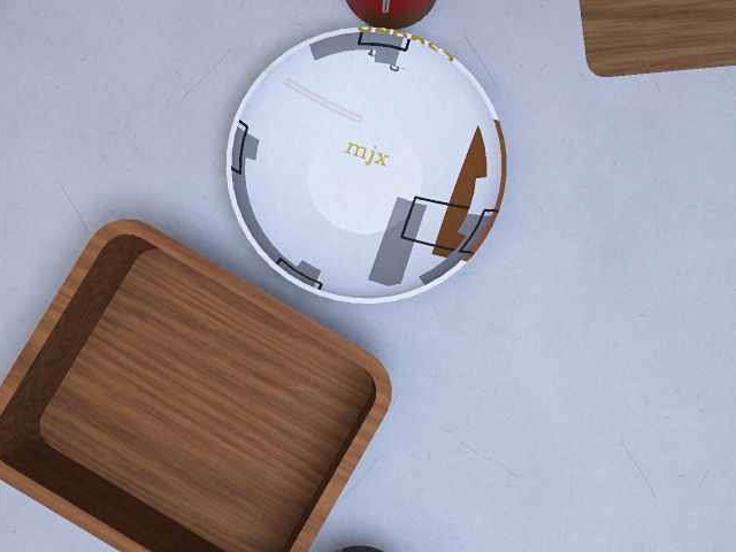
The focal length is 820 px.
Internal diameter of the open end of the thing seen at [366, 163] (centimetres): 13.3cm
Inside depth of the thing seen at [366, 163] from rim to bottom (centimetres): 3.4cm
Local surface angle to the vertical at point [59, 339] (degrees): 0 deg
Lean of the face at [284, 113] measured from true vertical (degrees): 50 deg
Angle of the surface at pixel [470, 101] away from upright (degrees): 36 deg
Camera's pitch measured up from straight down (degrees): 5 deg
